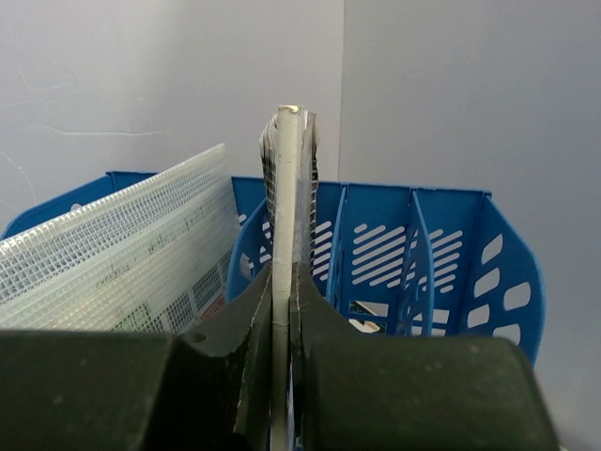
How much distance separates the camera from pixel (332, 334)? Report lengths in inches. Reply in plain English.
Pixel (332, 334) sits 3.1 inches from the camera.

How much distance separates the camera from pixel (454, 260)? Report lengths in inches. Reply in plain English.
Pixel (454, 260) sits 11.6 inches from the camera.

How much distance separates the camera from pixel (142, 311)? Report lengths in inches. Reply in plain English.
Pixel (142, 311) sits 8.0 inches from the camera.

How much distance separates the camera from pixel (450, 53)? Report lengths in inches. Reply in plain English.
Pixel (450, 53) sits 16.0 inches from the camera.

